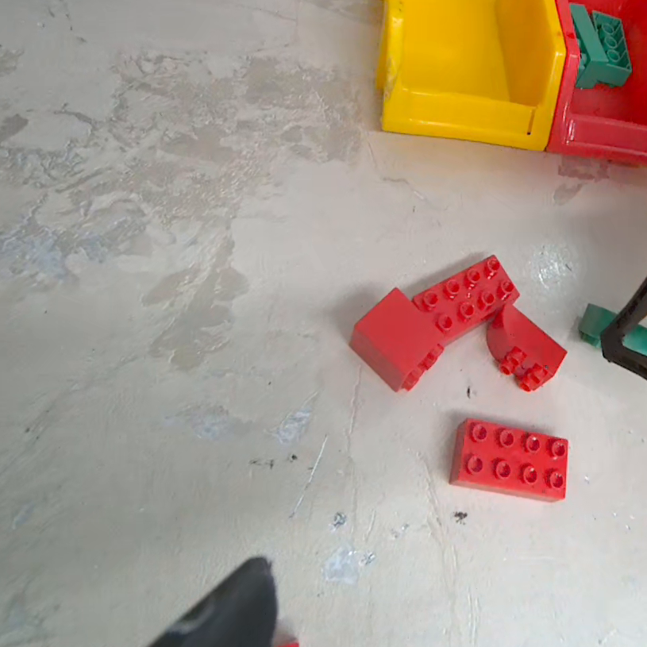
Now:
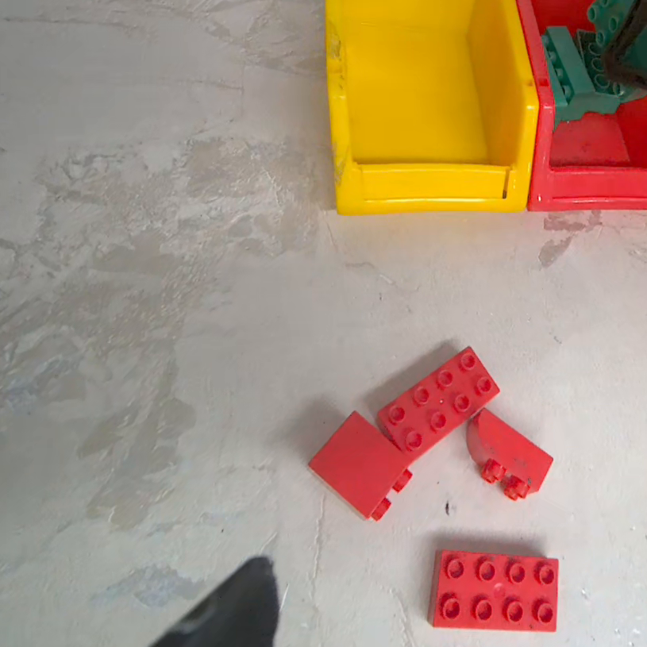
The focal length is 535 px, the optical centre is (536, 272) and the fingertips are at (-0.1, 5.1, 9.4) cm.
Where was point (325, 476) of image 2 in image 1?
[361, 350]
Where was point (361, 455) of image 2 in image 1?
[400, 326]
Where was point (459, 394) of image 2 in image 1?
[485, 292]
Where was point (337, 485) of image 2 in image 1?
[373, 358]
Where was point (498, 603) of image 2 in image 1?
[515, 467]
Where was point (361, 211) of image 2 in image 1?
[402, 130]
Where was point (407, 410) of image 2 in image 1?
[439, 298]
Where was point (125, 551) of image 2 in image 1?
[183, 388]
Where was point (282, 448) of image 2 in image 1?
[324, 323]
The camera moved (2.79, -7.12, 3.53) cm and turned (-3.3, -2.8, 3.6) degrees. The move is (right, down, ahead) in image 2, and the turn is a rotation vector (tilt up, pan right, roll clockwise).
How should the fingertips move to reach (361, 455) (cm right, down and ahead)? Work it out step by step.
Match in image 1: (400, 326)
Lens distortion: small
Without the rotation = (400, 326) rotated by (3.3, 2.8, -3.6) degrees = (431, 302)
Disparity in y = 302 - 455 = -153 px
Pixels from centre = 302 - 272 = 30 px
Depth = (focal length · move down - pixels from centre · move ahead) / disparity = (535 · (-7.12) - 30 · 3.53) / (-153) = (-3809.2 - 105.9) / (-153) = -3915.1 / (-153) = 25.6 cm
Right of the camera ≈ -8.3 cm
Down from the camera ≈ 8.2 cm
Offset = (right, down, depth) - fingertips = (-8.3, 8.2, 25.6) - (-0.1, 5.1, 9.4) = (-8.2, 3.1, 16.2) cm
Would closing now pinch that exact spot? no
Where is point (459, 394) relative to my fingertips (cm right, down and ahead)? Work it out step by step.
Match in image 1: (485, 292)
Lens distortion: small
Without the rotation = (485, 292) rotated by (3.3, 2.8, -3.6) degrees = (512, 264)
Disparity in y = 264 - 394 = -130 px
Pixels from centre = 264 - 272 = -8 px
Depth = (focal length · move down - pixels from centre · move ahead) / disparity = (535 · (-7.12) - (-8) · 3.53) / (-130) = (-3809.2 - (-28.24)) / (-130) = -3780.96 / (-130) = 29.1 cm
Right of the camera ≈ -4.2 cm
Down from the camera ≈ 6.2 cm
Offset = (right, down, depth) - fingertips = (-4.2, 6.2, 29.1) - (-0.1, 5.1, 9.4) = (-4.1, 1.1, 19.7) cm
Would closing now pinch that exact spot? no
